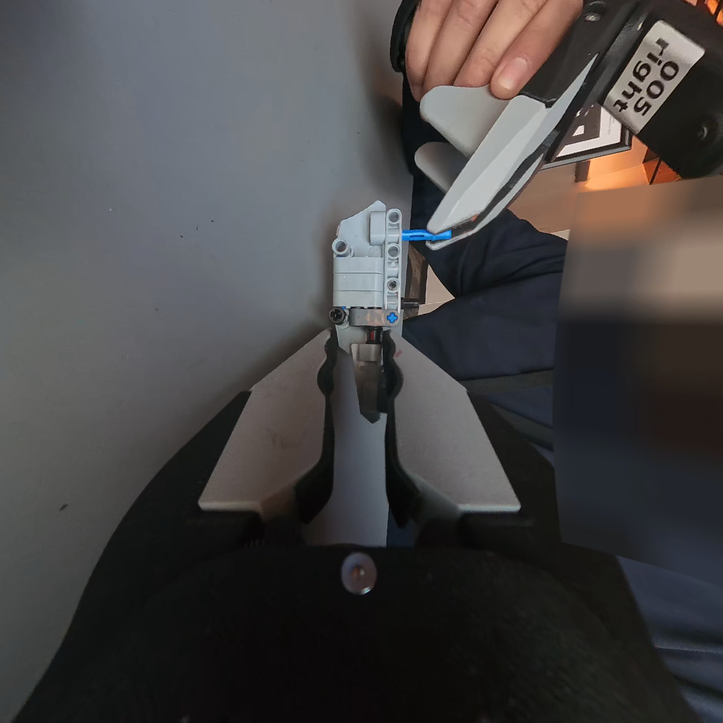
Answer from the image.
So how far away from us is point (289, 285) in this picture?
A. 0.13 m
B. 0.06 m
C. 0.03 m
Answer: A.
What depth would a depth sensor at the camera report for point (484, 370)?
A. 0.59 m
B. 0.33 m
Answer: B.
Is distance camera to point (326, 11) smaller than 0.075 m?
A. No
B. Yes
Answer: A.
